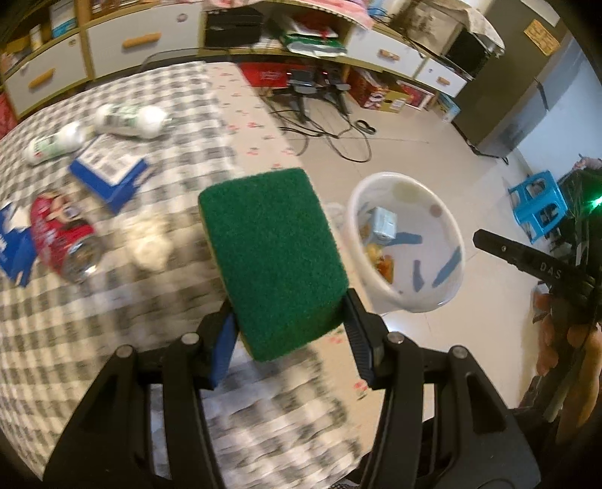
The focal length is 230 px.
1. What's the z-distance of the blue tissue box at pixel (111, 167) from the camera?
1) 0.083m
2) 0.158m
2
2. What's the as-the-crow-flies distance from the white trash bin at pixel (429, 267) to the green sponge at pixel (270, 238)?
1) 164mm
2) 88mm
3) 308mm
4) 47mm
3
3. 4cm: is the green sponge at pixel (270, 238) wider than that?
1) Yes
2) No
1
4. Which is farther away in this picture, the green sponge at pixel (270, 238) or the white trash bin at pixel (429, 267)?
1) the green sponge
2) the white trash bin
2
